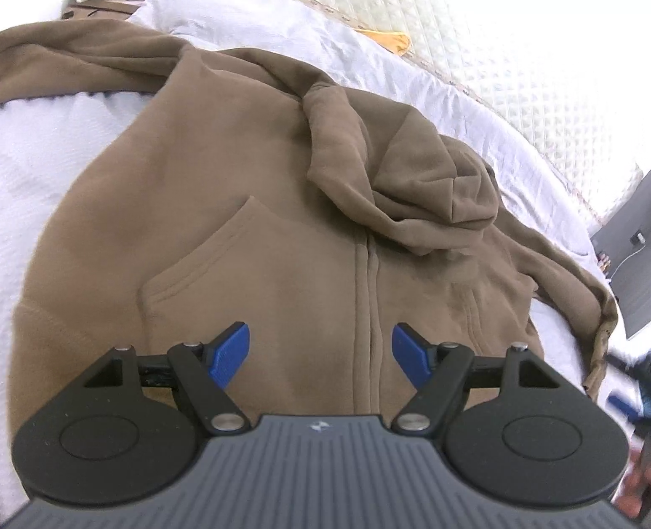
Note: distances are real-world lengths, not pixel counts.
- The spot at pixel <575, 285> from the spot at pixel <151, 250>, distance?
- It comes to 64.3 cm.
- whether the spot at pixel <244, 309> is farther from the viewer than the spot at pixel <331, 134>
- no
- Estimate the distance between the camera and the spot at pixel <225, 96>.
- Maybe 32.0 cm.
